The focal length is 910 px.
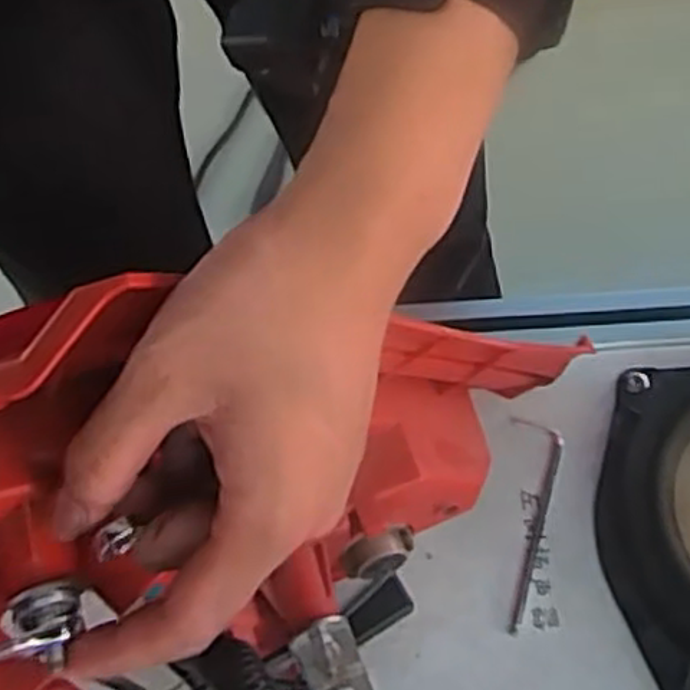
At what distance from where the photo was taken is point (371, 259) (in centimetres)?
24.7

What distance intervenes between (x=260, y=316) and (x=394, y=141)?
5.9 cm

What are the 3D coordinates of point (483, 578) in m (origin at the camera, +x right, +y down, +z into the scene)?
(0.066, 0.108, 0.439)

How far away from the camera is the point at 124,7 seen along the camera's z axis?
1.494 ft

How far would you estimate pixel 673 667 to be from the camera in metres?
0.403

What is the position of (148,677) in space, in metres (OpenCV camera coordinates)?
(-0.081, 0.138, 0.407)

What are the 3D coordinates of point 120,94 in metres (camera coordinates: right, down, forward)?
(-0.116, -0.131, 0.473)

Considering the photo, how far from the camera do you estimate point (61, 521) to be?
0.856 ft

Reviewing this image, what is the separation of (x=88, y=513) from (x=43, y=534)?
0.016 meters

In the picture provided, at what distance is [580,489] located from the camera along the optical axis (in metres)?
0.457

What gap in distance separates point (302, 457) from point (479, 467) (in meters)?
0.209

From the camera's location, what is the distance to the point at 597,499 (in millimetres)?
452

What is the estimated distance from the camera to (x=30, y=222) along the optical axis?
0.466 meters

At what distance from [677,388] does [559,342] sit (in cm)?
6.4

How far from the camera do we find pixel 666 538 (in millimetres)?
409

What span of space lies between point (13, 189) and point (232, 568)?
285 millimetres

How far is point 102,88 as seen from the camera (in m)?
0.463
